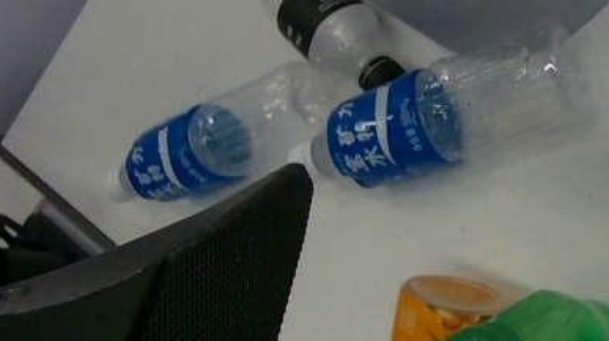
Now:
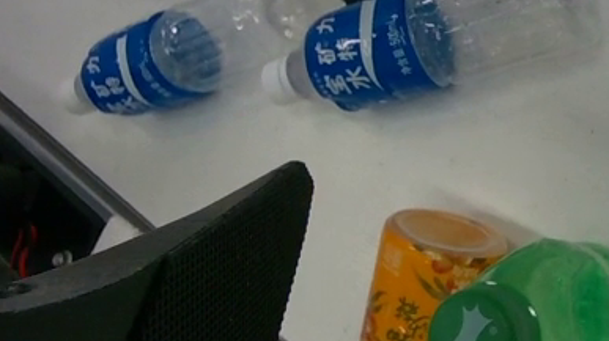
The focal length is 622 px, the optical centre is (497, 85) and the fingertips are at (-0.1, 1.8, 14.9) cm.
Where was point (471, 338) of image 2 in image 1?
out of view
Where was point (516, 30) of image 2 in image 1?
[514, 107]
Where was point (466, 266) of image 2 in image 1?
[474, 322]
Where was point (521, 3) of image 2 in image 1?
[517, 83]
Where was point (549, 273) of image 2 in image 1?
[543, 317]
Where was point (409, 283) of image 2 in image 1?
out of view
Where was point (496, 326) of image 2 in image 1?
out of view
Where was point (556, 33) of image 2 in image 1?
[550, 109]
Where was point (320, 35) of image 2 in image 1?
[340, 119]
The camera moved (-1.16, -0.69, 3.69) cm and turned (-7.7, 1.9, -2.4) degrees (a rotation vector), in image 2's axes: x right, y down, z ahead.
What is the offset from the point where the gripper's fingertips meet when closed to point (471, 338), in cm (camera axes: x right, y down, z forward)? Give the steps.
Same point in image 1: out of view, so can't triangulate
Estimated depth ≈ 17.5 cm
Right of the camera = (x − centre x) × depth / focal length = (471 − 497) × 17.5 / 622 = -0.7 cm
Down from the camera = (y − centre y) × depth / focal length = (338 − 85) × 17.5 / 622 = 7.1 cm
Offset = (right, down, depth) − fingertips = (-0.7, 7.1, 17.5) − (-0.1, 1.8, 14.9) = (-0.6, 5.3, 2.6) cm
Between the fingers? no
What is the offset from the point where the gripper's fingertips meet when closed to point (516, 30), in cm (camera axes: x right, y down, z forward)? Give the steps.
Same point in image 1: (514, 107)
Lens distortion: small
Without the rotation = (514, 107) rotated by (7.7, -1.9, 2.4) degrees = (494, 23)
Disparity in x = 494 − 516 = -22 px
Pixels from centre = 494 − 497 = -3 px
Depth = (focal length × move right − pixels from centre × move ahead) / disparity = (622 × (-1.16) − (-3) × 3.69) / (-22) = (-721.52 − (-11.07)) / (-22) = -710.45 / (-22) = 32.3 cm
Right of the camera = (x − centre x) × depth / focal length = (516 − 497) × 32.3 / 622 = 1.0 cm
Down from the camera = (y − centre y) × depth / focal length = (30 − 85) × 32.3 / 622 = -2.9 cm
Offset = (right, down, depth) − fingertips = (1.0, -2.9, 32.3) − (-0.1, 1.8, 14.9) = (1.1, -4.7, 17.4) cm
Between the fingers? no
